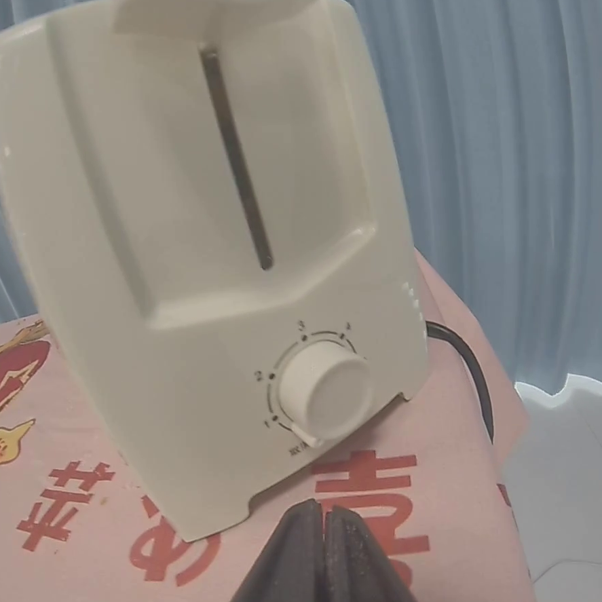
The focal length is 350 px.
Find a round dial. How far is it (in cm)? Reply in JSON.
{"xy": [324, 383], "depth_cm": 9.8}
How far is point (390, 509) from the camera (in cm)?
11.1
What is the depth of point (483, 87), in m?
0.663
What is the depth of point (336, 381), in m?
0.100
